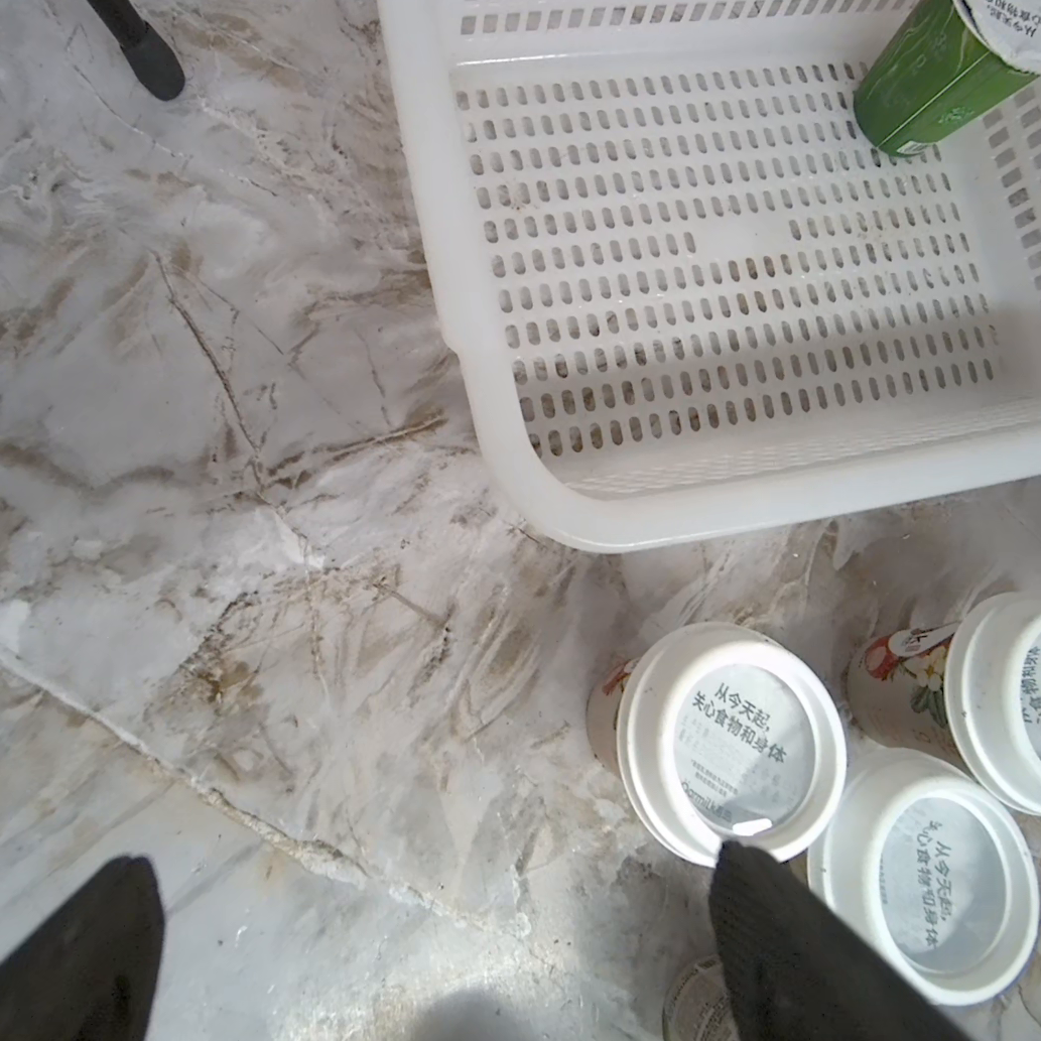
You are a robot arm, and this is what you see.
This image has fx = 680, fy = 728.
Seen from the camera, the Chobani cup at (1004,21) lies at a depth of 27.1 centimetres.
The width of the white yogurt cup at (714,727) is 6.9 centimetres.
